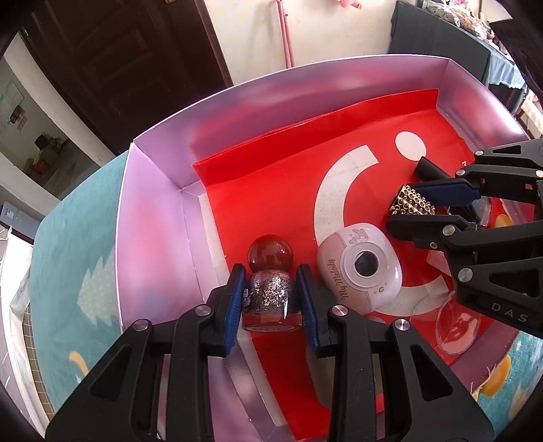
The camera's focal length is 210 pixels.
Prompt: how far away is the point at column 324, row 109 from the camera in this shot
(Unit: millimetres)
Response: About 138 millimetres from the camera.

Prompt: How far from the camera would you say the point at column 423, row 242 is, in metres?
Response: Roughly 0.09 metres.

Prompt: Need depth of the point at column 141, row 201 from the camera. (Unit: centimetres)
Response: Roughly 10 centimetres from the viewpoint.

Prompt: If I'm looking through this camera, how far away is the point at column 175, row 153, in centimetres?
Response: Looks like 13 centimetres.

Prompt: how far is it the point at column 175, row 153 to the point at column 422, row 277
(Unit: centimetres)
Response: Just about 19 centimetres.

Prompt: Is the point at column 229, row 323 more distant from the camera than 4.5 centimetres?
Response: yes

